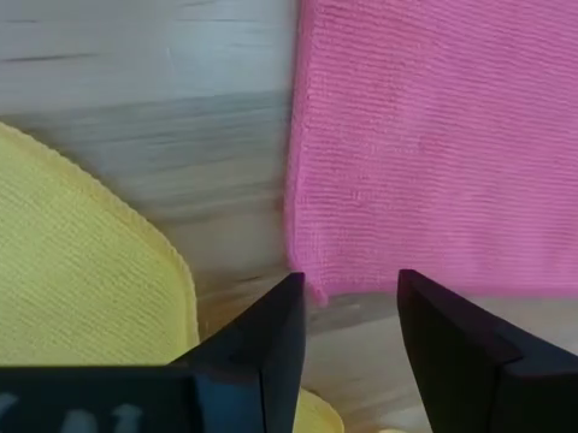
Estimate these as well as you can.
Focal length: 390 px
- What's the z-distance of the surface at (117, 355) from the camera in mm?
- Somewhere near 119 millimeters.
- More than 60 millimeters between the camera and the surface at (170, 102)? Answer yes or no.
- Yes
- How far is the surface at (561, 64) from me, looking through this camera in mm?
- About 143 millimeters from the camera.
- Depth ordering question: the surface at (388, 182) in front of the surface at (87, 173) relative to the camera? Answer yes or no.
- No
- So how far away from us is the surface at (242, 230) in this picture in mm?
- Looks like 131 millimeters.
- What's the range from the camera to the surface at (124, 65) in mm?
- The surface at (124, 65) sits about 115 millimeters away.
